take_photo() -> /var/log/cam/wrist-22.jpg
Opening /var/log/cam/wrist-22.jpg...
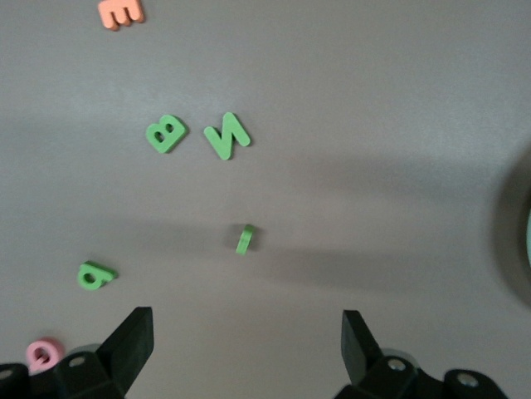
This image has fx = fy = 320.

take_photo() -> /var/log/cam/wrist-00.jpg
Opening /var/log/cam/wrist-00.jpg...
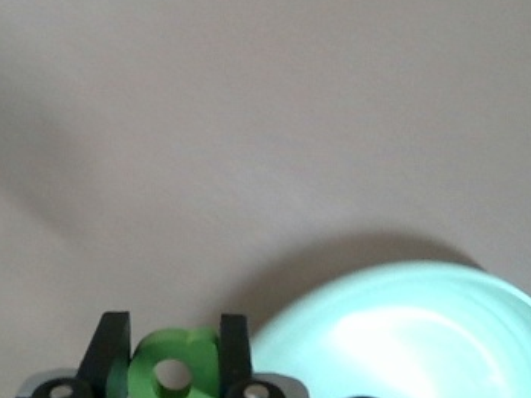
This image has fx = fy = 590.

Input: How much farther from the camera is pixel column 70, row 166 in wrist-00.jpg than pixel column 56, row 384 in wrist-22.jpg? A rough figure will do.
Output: 6 inches
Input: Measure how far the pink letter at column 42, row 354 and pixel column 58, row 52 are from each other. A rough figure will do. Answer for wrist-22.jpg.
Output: Approximately 12 inches
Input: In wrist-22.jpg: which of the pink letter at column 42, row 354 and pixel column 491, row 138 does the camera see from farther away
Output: The pink letter at column 42, row 354
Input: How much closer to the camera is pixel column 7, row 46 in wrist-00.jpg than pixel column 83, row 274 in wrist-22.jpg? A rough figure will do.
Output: 3 inches
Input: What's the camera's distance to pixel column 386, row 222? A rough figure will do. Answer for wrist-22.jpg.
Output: Approximately 11 inches
